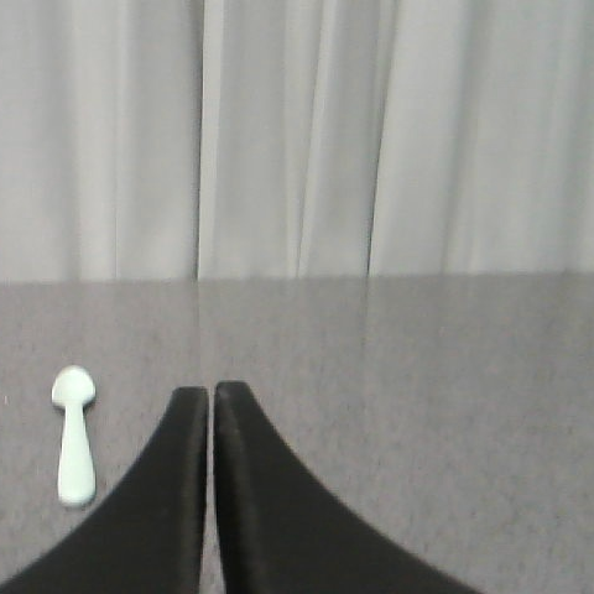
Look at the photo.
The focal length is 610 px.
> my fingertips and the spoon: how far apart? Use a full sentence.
From the end effector fingertips to the spoon it is 0.368 m.
